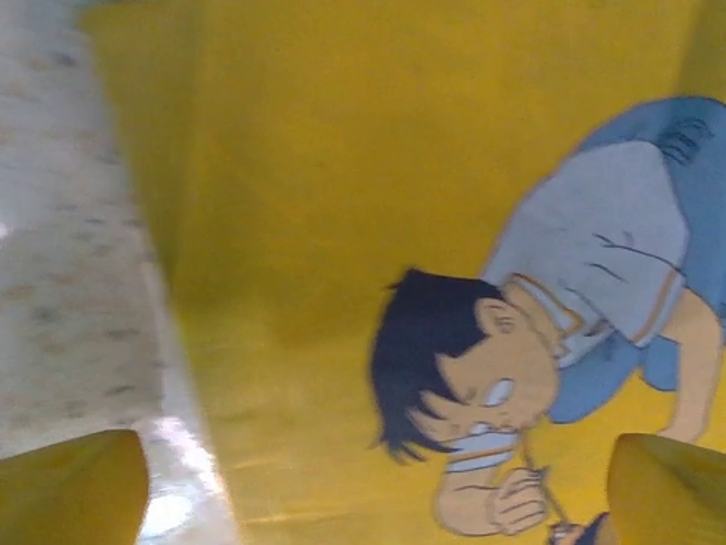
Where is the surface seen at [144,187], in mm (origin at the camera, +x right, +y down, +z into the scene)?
(-35, -14, 94)

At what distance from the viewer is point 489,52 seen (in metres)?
0.10

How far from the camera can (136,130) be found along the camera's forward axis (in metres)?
0.09

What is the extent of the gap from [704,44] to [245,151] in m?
0.09

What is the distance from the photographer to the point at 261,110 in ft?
0.31

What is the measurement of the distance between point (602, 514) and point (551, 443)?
0.02 metres

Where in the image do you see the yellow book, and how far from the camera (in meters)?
(458,264), 0.110 meters

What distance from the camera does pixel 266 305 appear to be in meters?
0.10

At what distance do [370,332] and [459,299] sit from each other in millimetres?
18

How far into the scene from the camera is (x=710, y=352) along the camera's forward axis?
0.12m

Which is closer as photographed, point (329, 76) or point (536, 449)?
point (329, 76)

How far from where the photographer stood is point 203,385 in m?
0.11

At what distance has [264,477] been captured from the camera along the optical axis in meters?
0.11

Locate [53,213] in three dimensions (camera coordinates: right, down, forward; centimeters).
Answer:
(-4.9, -0.9, 9.3)

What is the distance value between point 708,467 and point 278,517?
7.7 centimetres

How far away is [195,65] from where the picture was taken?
9.0 cm

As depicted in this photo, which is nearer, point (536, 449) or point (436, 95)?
point (436, 95)
